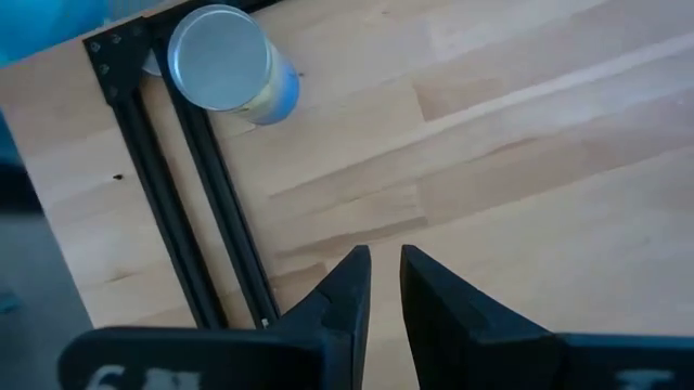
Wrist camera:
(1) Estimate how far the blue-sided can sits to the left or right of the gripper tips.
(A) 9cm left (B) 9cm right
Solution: A
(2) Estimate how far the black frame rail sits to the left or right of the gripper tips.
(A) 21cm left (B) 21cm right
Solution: A
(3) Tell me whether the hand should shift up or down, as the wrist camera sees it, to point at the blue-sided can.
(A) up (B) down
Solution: A
